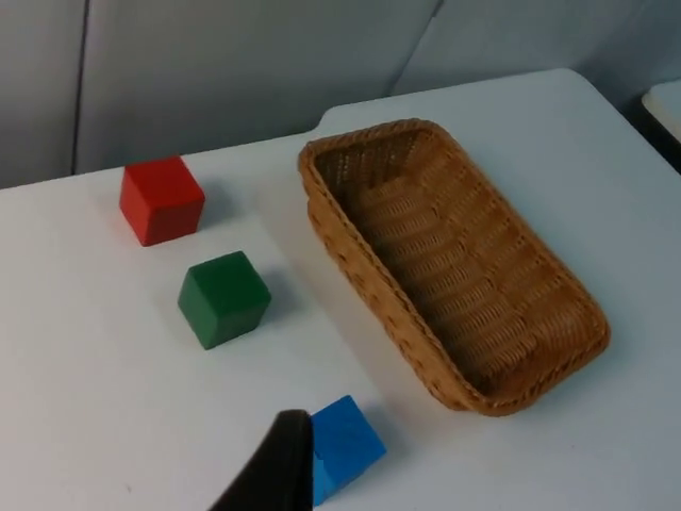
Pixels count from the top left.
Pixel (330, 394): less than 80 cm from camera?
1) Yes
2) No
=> 1)
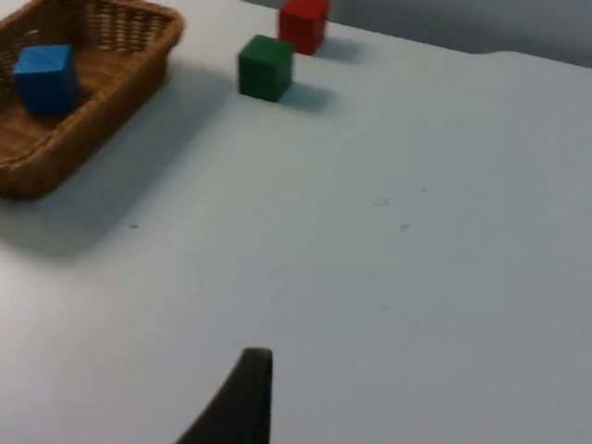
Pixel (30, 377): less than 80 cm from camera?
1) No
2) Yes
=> 2)
